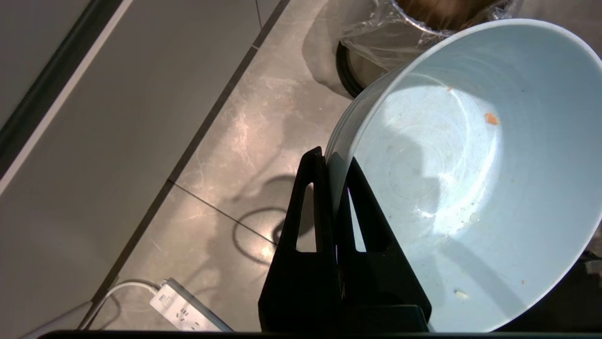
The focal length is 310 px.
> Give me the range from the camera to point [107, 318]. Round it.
66 cm.
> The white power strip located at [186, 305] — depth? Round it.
66 cm.
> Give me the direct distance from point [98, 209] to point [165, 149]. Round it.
14 cm.
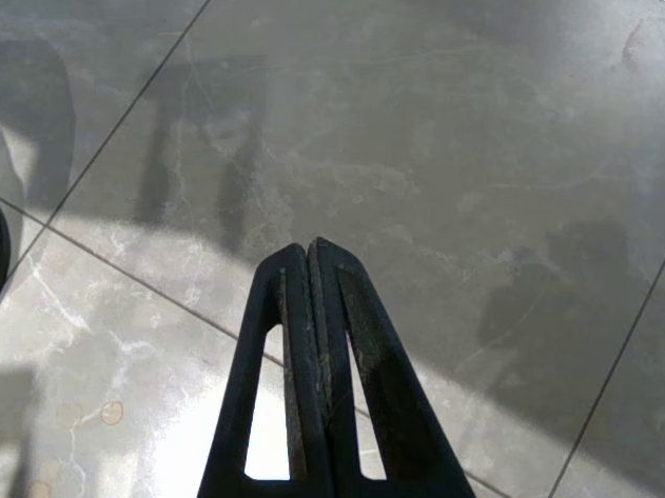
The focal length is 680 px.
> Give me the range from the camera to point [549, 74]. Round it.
80 cm.
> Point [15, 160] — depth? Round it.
75 cm.
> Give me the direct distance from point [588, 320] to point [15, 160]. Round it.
64 cm.
